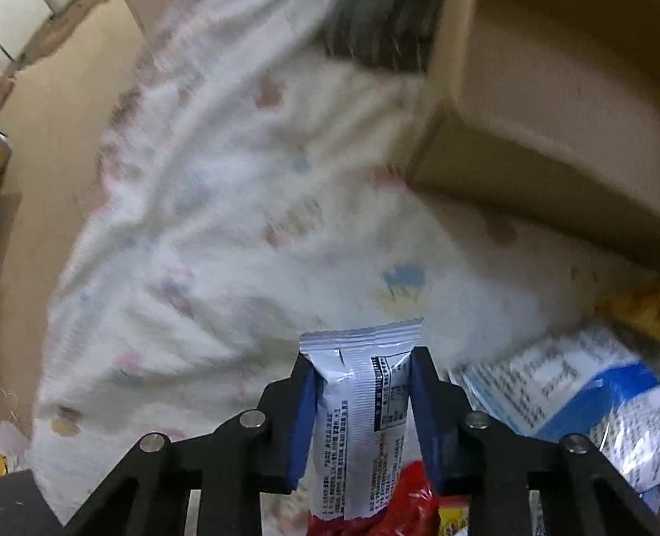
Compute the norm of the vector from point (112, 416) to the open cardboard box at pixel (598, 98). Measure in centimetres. 37.6
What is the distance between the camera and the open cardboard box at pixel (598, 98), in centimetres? 16.7
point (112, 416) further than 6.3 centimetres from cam Yes
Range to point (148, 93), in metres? 0.208
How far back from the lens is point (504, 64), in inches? 6.9
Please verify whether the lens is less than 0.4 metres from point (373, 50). Yes
